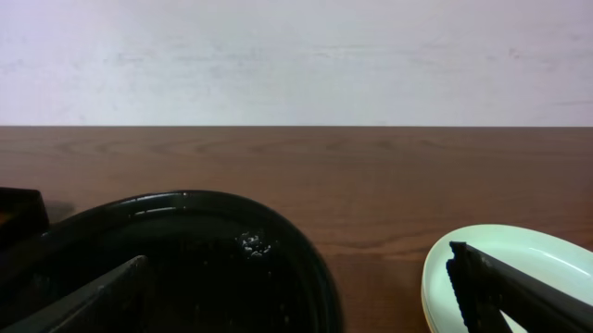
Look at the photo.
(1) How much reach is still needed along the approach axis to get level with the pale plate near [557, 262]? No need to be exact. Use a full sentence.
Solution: Ignoring sideways offset, the pale plate is ahead of the fingertips along the approach axis by 14 centimetres.
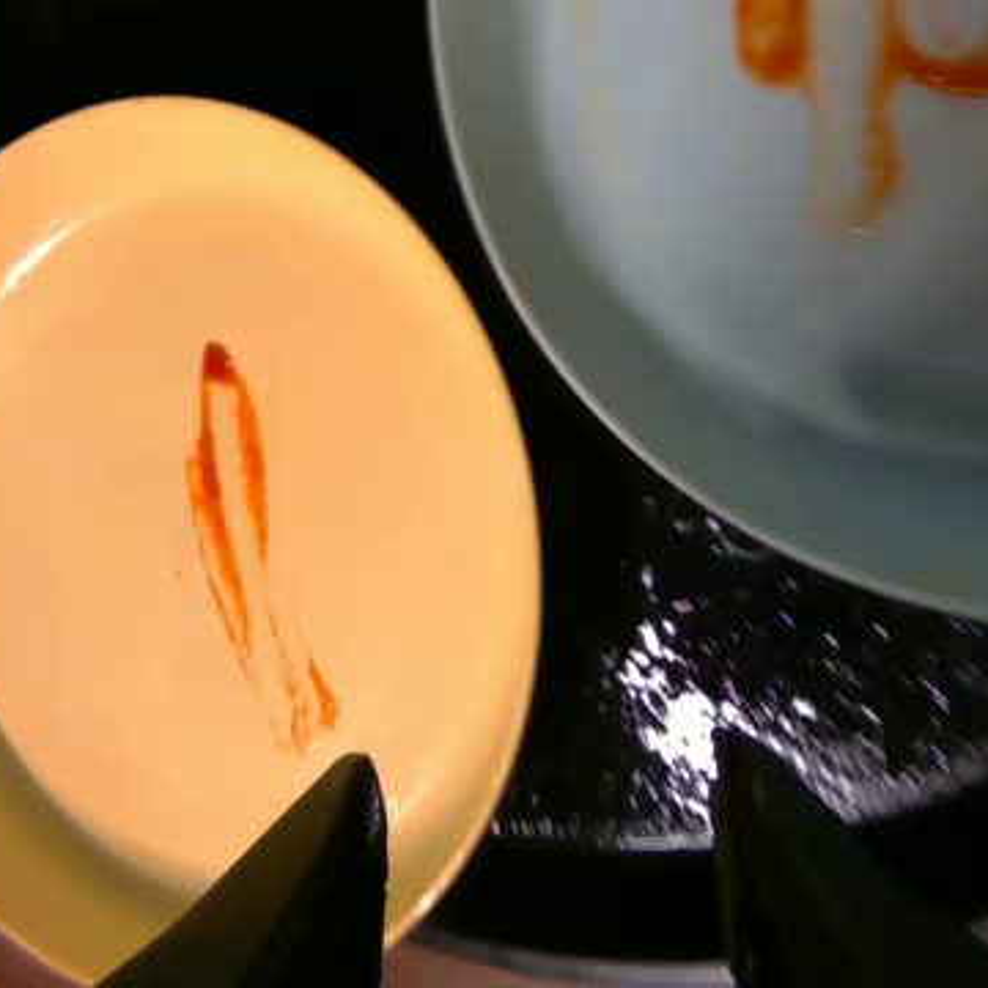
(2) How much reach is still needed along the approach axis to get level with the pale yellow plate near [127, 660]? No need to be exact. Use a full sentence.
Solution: Ignoring sideways offset, the pale yellow plate is ahead of the fingertips along the approach axis by 10 centimetres.
